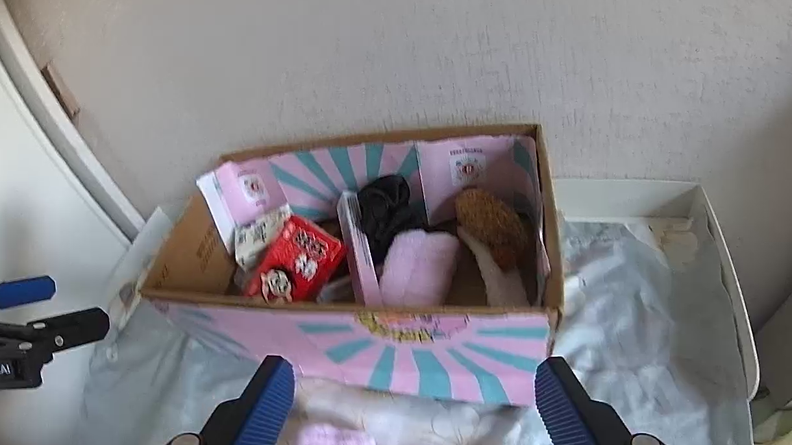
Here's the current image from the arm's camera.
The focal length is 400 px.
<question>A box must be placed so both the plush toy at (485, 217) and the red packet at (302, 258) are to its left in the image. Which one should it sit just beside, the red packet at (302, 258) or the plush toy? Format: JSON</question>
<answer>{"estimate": "the plush toy"}</answer>
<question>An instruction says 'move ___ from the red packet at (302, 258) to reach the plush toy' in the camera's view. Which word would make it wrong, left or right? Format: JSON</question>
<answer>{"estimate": "left"}</answer>
